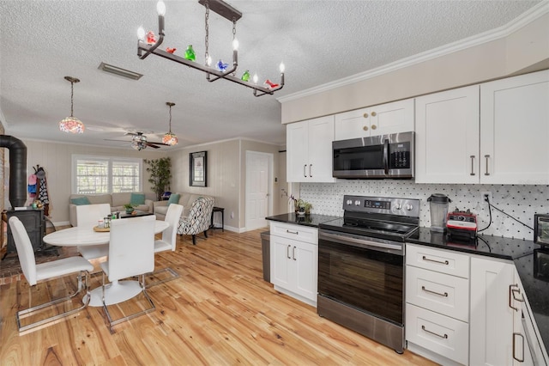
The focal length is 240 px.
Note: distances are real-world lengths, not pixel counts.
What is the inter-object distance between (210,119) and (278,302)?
3.24 metres

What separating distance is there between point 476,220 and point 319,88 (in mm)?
1997

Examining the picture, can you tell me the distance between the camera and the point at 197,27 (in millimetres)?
1743

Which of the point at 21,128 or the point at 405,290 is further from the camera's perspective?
the point at 21,128

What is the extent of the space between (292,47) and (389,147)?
125 centimetres

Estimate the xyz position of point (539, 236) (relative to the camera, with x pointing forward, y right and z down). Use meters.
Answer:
(1.69, 1.85, 0.37)

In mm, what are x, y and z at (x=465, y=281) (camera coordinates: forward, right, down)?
(1688, 1328, 684)

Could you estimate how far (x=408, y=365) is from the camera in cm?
182

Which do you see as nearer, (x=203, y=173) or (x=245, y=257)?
(x=245, y=257)

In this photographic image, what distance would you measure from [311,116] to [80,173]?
767 centimetres

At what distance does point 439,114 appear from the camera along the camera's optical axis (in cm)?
208

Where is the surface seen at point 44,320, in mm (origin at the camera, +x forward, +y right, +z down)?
(2328, -2210, 1313)

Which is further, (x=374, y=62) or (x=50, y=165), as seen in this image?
(x=50, y=165)

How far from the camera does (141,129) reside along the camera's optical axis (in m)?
5.31

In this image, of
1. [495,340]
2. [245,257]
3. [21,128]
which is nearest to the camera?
[495,340]

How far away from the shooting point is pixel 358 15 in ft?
5.32

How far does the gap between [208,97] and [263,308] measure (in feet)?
8.82

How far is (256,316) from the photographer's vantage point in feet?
8.06

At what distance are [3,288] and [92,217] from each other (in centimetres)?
118

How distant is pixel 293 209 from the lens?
3396 millimetres

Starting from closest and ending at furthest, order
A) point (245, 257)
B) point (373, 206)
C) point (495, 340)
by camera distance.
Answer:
point (495, 340)
point (373, 206)
point (245, 257)

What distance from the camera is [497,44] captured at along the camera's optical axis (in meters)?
1.83

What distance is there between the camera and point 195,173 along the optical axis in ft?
24.7
